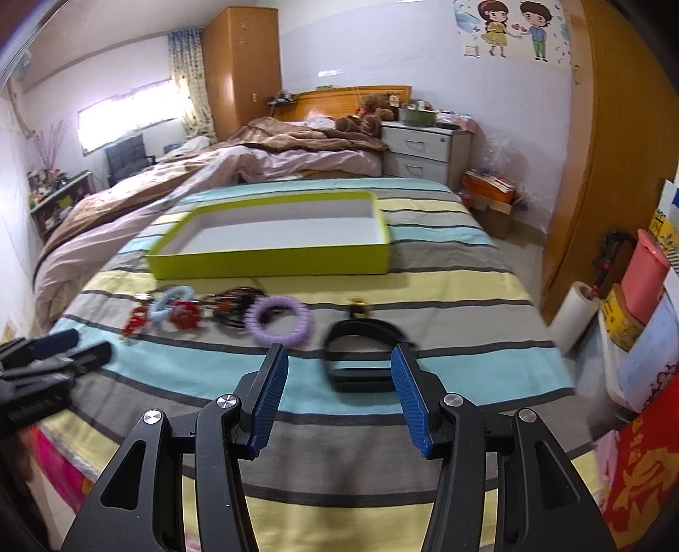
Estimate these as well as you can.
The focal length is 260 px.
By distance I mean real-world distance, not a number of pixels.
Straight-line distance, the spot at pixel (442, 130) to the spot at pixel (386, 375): 1278 mm.
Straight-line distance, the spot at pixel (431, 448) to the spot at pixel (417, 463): 76 mm.
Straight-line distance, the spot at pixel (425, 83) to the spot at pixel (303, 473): 1965 mm.
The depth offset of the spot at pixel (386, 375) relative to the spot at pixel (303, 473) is 45 mm.
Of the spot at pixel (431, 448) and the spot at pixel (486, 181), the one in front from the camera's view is the spot at pixel (431, 448).
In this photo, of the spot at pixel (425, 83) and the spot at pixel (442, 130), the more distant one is the spot at pixel (425, 83).
